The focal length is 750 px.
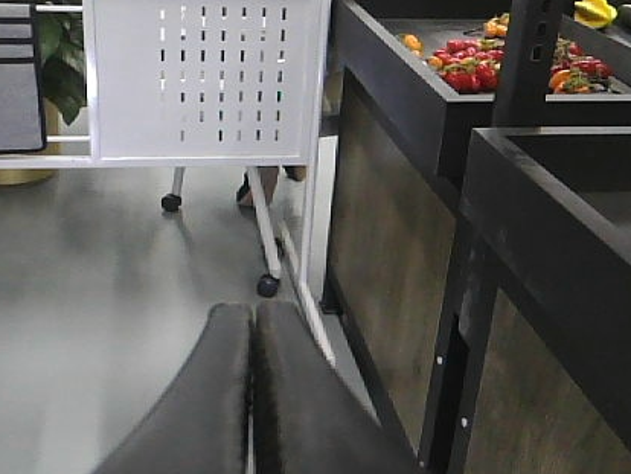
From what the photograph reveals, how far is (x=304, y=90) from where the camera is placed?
1525 millimetres

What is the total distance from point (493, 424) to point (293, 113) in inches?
32.37

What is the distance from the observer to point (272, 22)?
56.79 inches

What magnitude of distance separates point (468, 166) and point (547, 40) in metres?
0.158

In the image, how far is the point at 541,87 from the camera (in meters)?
0.844

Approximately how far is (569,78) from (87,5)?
85.0 centimetres

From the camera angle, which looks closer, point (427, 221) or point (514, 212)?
point (514, 212)

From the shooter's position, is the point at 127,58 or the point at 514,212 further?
the point at 127,58

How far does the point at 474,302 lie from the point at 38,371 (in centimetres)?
99.3

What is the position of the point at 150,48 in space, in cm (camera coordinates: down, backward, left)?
(-36.7, -142.2, 32.1)

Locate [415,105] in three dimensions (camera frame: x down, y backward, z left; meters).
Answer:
(-0.177, -1.021, -0.134)

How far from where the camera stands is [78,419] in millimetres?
1443

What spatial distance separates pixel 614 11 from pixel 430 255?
2.441ft

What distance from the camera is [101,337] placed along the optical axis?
1.670m

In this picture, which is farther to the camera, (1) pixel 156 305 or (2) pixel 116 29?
(1) pixel 156 305

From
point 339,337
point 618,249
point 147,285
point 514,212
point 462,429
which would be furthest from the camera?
point 147,285

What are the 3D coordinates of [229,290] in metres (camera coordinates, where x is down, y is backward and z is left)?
(0.133, -1.881, 0.215)

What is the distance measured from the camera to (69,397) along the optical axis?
1.495 m

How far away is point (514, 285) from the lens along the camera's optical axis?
0.841m

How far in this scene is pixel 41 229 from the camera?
6.834 feet

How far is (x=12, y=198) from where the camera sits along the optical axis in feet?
7.356

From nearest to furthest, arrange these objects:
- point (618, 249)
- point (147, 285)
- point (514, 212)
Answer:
point (618, 249)
point (514, 212)
point (147, 285)

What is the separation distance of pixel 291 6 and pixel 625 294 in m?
1.006
